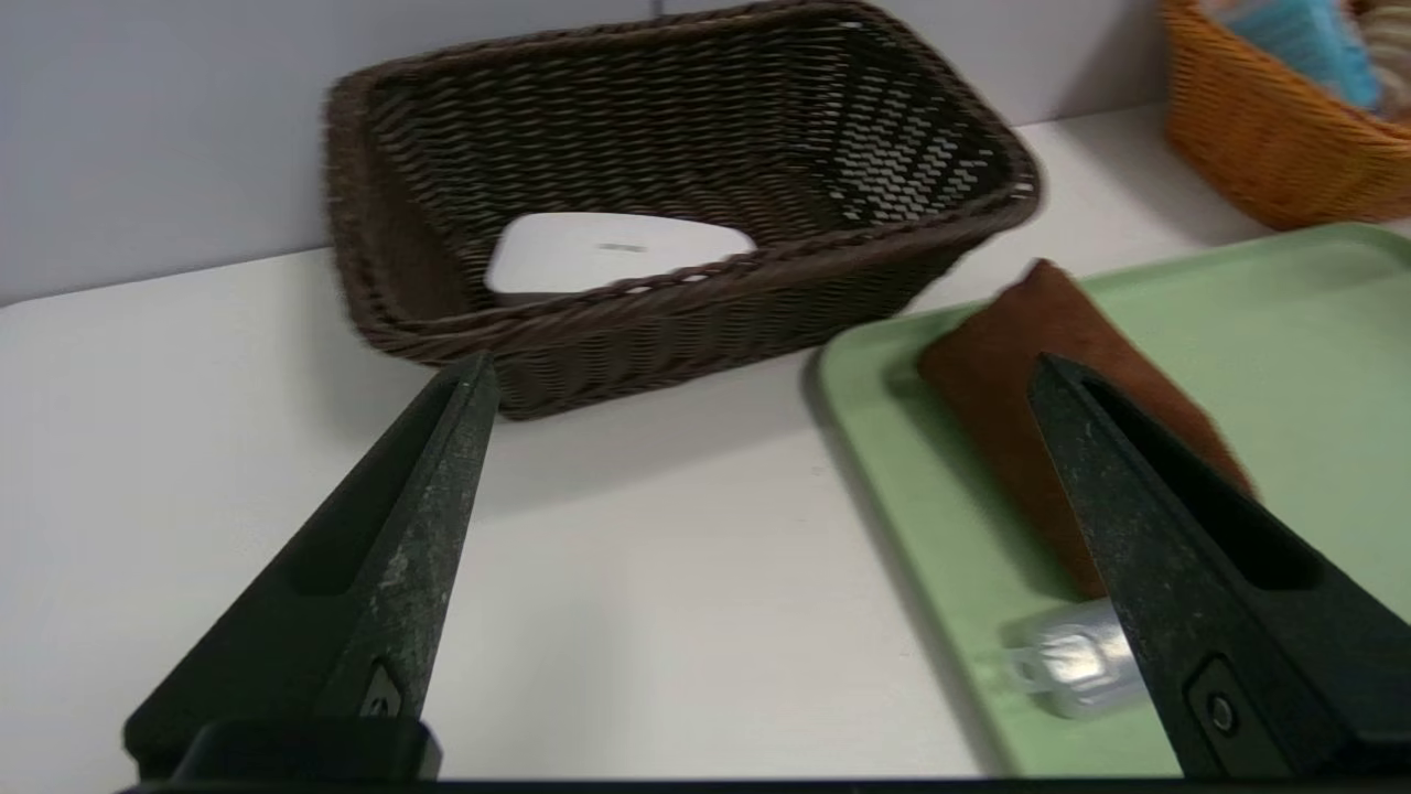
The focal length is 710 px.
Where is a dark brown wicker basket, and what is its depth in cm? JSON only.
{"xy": [772, 119], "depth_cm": 42.9}
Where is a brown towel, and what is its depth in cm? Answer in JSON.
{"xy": [1041, 318], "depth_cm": 29.9}
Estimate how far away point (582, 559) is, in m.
0.300
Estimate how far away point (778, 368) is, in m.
0.365
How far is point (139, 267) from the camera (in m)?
0.403
